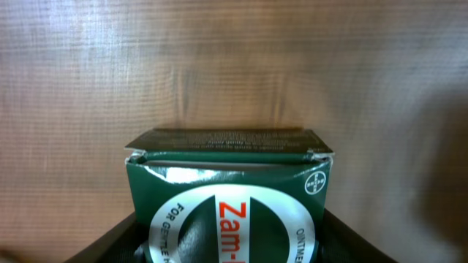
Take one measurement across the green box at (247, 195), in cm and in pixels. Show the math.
Physical size ≈ 5.8 cm
Opposite edges: (132, 195), (325, 195)
Size in pixels = 325 − 132 = 193 px
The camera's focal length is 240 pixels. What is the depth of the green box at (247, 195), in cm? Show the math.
Depth = focal length × physical size ÷ size in pixels = 240 × 5.8 ÷ 193 = 7.2 cm
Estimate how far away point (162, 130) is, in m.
0.093
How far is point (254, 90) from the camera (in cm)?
8.9
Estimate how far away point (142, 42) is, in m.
0.083
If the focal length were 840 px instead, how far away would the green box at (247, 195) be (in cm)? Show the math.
Depth = focal length × physical size ÷ size in pixels = 840 × 5.8 ÷ 193 = 25.2 cm
